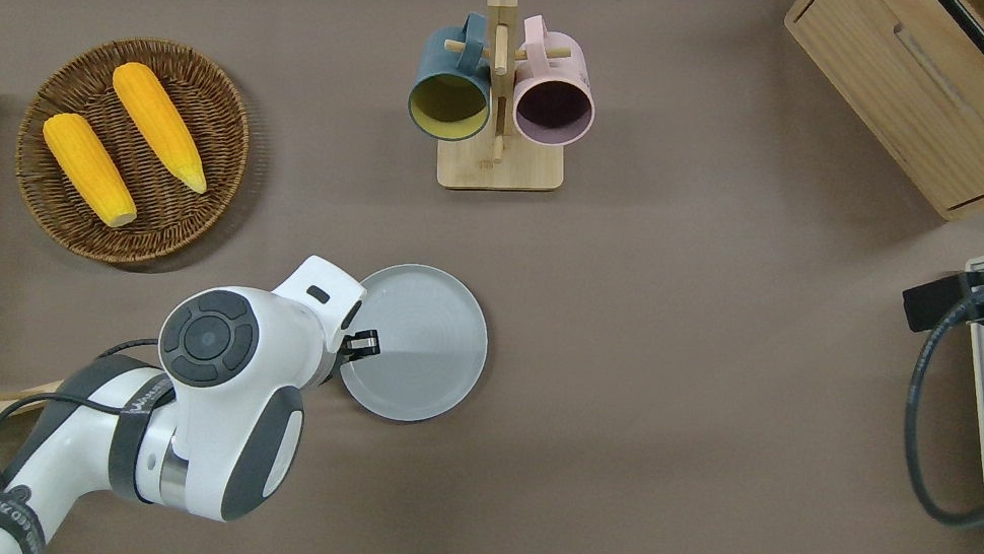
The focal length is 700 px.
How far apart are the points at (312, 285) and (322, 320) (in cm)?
3.5
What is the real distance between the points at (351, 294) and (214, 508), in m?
0.213
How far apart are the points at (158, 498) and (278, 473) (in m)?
0.085
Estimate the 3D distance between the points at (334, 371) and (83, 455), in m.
0.236
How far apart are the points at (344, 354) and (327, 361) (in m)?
0.072
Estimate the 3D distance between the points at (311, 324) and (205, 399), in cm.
13.2
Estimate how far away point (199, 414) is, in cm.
49.8
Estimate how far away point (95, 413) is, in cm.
51.8
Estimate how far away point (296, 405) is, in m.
0.561
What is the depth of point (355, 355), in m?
0.788
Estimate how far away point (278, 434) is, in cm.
53.4
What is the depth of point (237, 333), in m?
0.496
